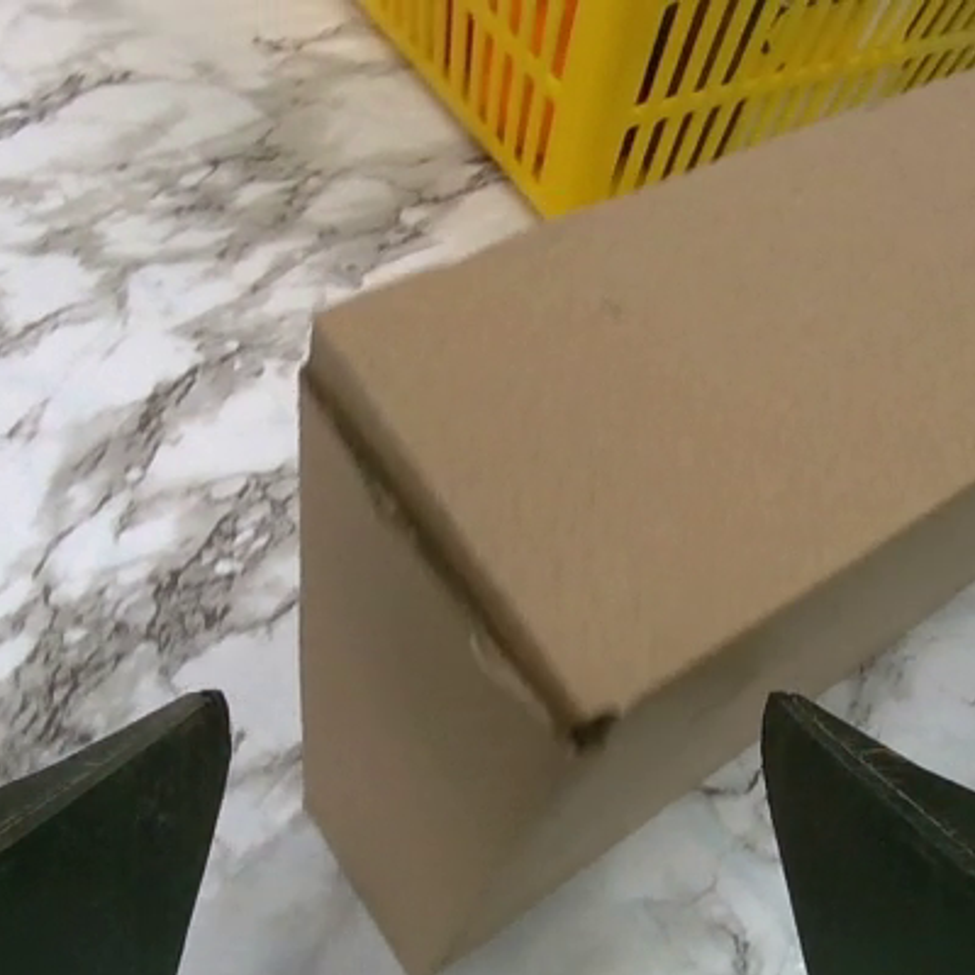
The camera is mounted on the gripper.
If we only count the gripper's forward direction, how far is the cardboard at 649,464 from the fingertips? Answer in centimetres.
Still 0.6 centimetres.
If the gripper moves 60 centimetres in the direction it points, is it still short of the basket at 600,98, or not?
No
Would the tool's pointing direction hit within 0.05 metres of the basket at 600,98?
Yes
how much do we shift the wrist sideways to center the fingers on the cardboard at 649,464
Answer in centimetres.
About 2.1 centimetres to the right, I think.
